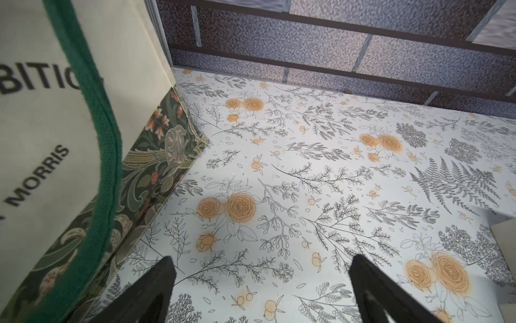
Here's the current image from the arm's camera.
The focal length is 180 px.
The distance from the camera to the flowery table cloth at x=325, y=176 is 290 mm.
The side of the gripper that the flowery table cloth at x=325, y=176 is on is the right.
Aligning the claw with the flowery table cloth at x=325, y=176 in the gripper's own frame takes 107 mm right and 65 mm down.
